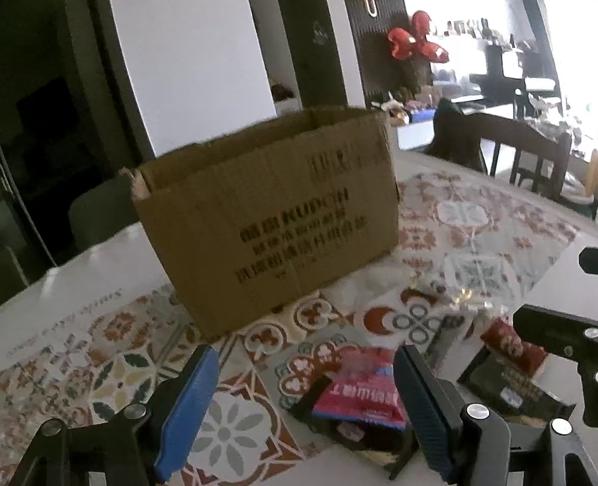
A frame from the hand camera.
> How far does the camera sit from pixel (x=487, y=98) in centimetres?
290.9 centimeters.
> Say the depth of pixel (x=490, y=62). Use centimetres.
It's roughly 270.9 centimeters from the lens.
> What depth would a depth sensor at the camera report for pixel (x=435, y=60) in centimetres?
Pixel (x=435, y=60) sits about 216.7 centimeters away.
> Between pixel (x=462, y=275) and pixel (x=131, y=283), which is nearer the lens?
Pixel (x=462, y=275), it seems.
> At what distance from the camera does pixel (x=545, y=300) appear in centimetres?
22.7 centimeters from the camera.
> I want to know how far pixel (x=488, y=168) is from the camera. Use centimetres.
I'd estimate 71.9 centimeters.
